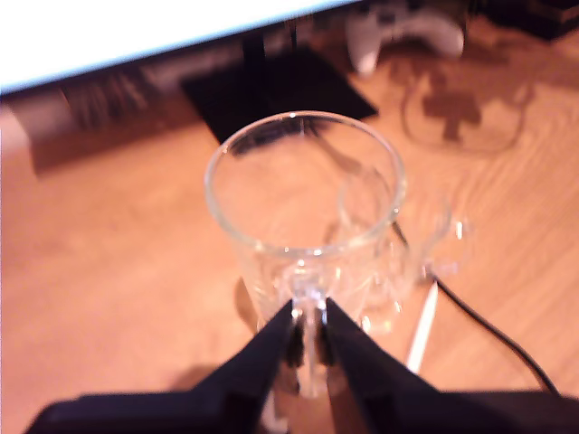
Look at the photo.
**For my depth test, please say which of the point at [239, 356] and the point at [127, 259] is the farther object.**
The point at [127, 259]

**Tell me if the point at [301, 342] is nearer to the camera than 20 cm.**
Yes

**Now find how far the point at [59, 187] is from the point at [188, 89]. Measure in centimetres. Round it.**
19 cm

**If you stretched a string from the point at [417, 358] straight to the point at [301, 342], how long would it be in centimetres? Round it.**
21 cm

**From where this photo was taken, how far away is the point at [188, 89] in centimetres? Round it.**
50 cm

